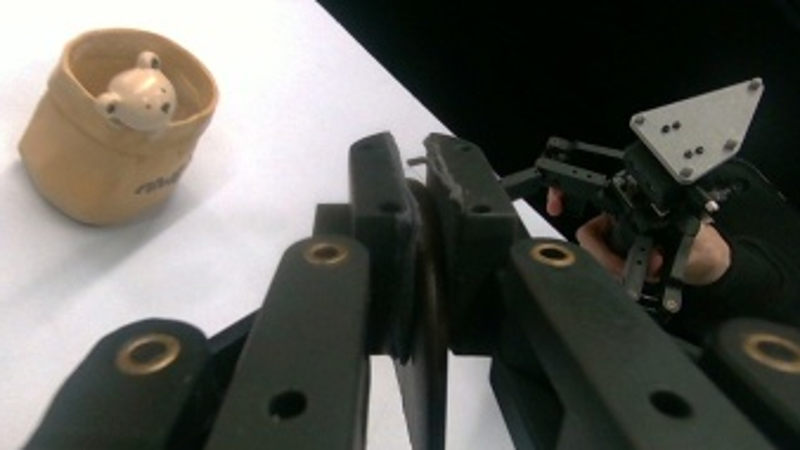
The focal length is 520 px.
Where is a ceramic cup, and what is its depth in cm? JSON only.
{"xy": [105, 169], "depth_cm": 24.9}
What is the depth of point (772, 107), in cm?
106.5
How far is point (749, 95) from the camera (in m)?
0.299
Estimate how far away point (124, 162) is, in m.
0.247
